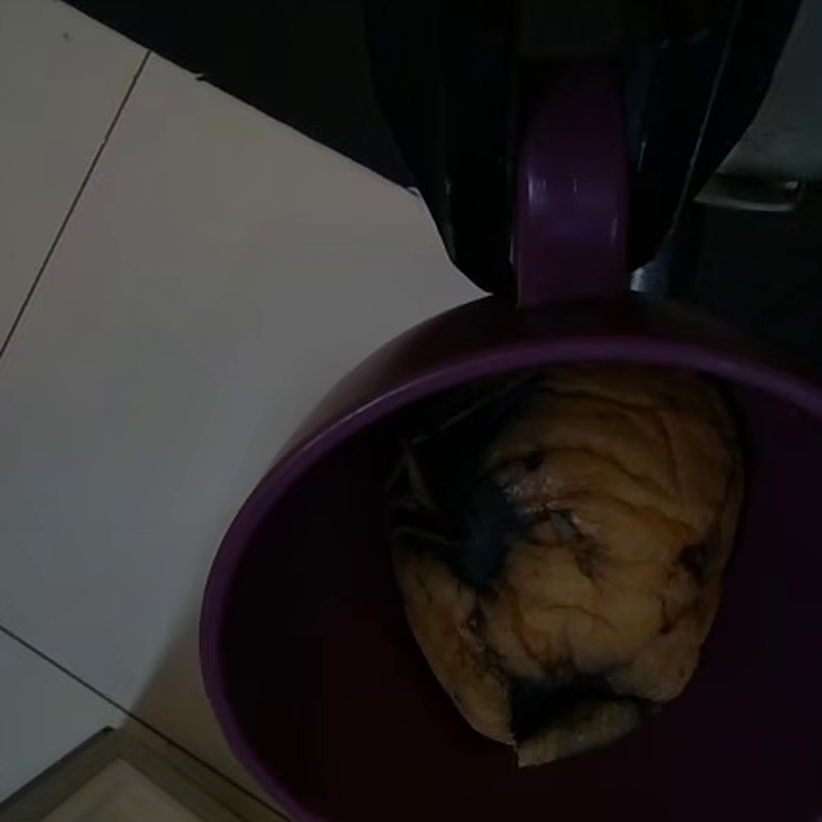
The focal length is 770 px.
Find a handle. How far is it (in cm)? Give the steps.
Pixel: (573, 153)
Endpoints: (571, 70), (571, 300)
Span in pixels = 300 - 70 = 230 px
Physical span: about 2.3 cm
Distance = focal length * physical span / span in pixels = 770 * 2.3 / 230 = 7.7 cm
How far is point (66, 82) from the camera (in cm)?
72.1
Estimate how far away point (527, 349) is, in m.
0.07
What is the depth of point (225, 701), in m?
0.11
